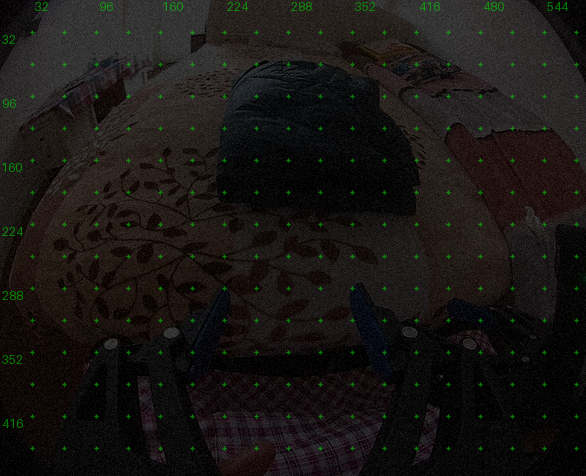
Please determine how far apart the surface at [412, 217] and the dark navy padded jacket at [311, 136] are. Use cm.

The distance is about 20.8 cm.

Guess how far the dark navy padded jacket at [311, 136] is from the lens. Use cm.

Looks like 22.5 cm.

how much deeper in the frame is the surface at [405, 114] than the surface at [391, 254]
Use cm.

35.7 cm more distance.

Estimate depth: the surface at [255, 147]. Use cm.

Somewhere near 21.6 cm.

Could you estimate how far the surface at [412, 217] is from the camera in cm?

About 31.4 cm.

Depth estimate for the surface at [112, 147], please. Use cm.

About 32.4 cm from the camera.

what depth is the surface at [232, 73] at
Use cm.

63.3 cm.

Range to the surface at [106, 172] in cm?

28.1 cm or so.

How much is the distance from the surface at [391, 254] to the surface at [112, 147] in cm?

Best guess: 54.1 cm.

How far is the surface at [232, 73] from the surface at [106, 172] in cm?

They're about 59.9 cm apart.

